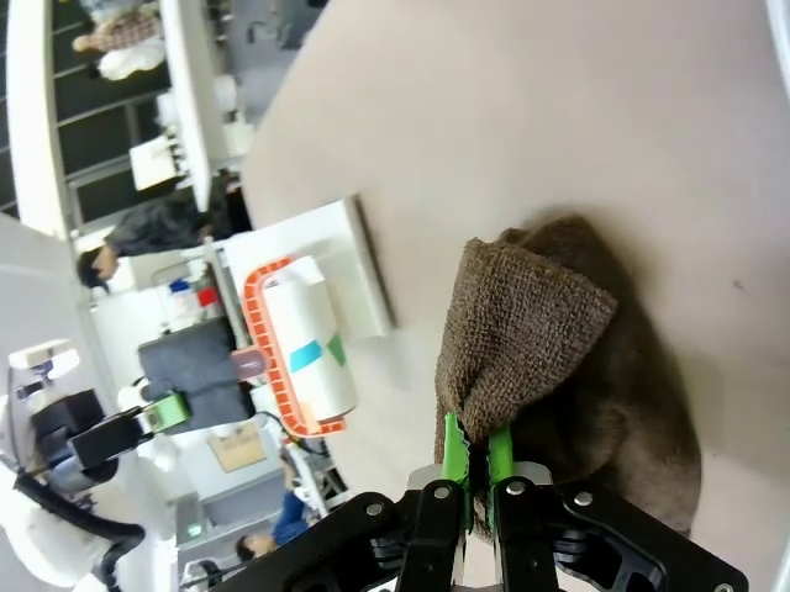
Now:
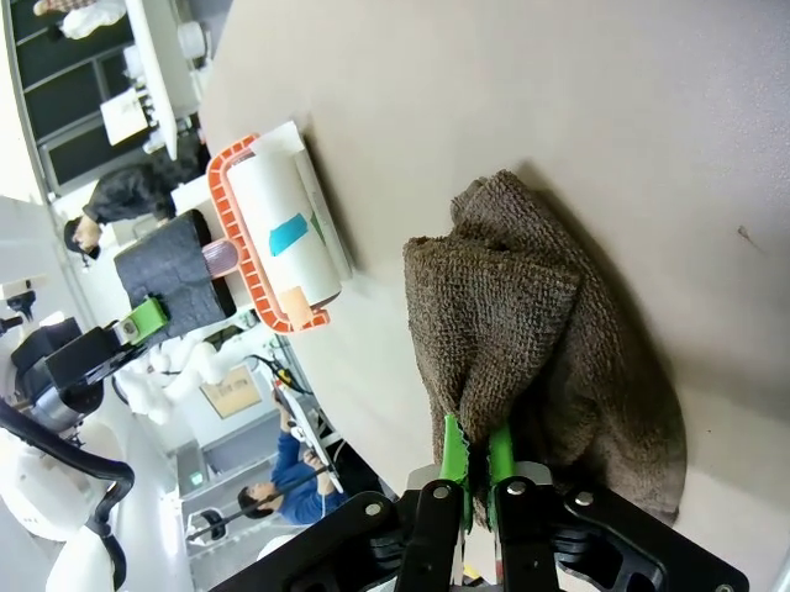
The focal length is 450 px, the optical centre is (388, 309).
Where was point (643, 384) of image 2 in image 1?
[663, 412]
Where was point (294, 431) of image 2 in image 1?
[298, 490]
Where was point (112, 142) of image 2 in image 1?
[139, 188]
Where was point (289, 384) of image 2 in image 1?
[298, 443]
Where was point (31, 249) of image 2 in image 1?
[50, 282]
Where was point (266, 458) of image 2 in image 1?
[266, 516]
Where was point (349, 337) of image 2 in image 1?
[379, 390]
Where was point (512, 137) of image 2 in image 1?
[556, 205]
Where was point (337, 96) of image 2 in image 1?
[394, 162]
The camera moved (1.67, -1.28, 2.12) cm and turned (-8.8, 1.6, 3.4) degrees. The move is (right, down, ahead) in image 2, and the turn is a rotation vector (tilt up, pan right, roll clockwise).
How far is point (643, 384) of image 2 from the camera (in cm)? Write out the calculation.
Same point in image 1: (663, 412)
Lens distortion: too large to triangulate
Depth: about 11.4 cm
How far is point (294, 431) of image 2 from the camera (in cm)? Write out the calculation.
Same point in image 1: (298, 490)
Lens distortion: too large to triangulate
Depth: about 255.1 cm
